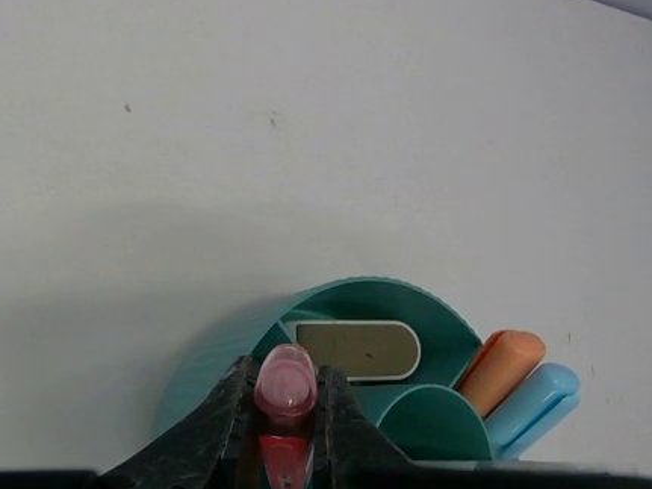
Query: Must the jaws be moved left so they line up with the teal organizer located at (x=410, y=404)?
Result: nope
Query: How far does the hand need to go straight ahead to be even with the teal organizer?
Result: 0.033 metres
